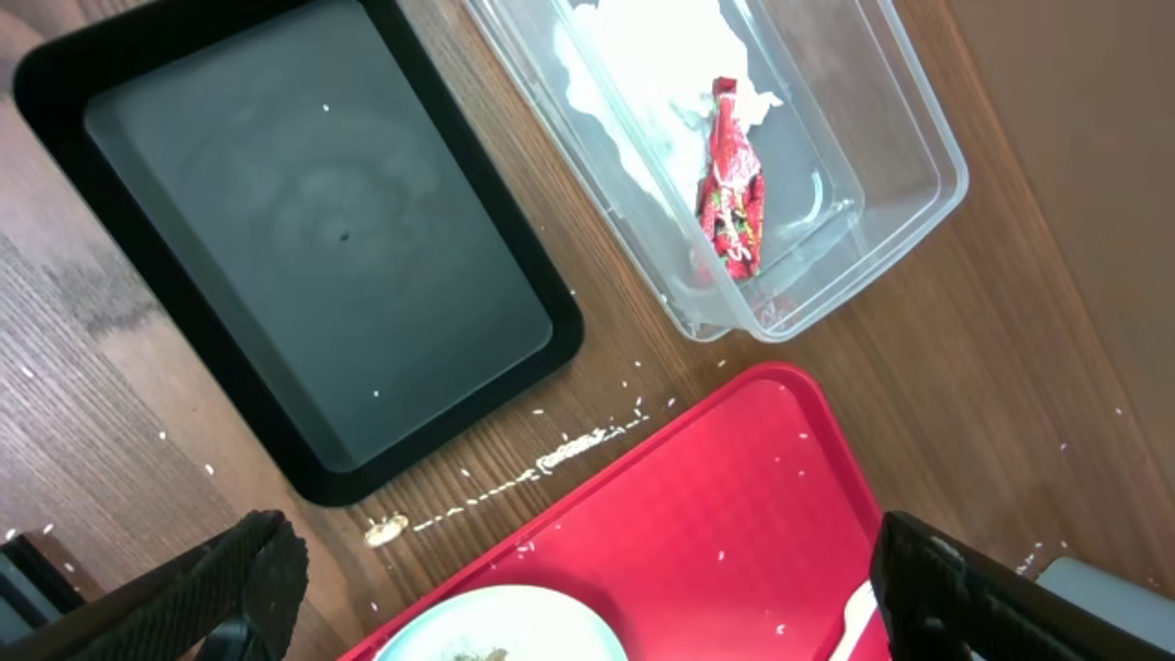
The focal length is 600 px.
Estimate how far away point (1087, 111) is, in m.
0.543
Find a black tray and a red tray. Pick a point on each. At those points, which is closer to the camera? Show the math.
Black tray: pixel (316, 223), depth ~ 35.4 cm
Red tray: pixel (707, 542), depth ~ 43.0 cm
Depths: 35.4 < 43.0
Closer to the camera: black tray
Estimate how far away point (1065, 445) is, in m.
0.541
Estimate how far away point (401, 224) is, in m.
0.367
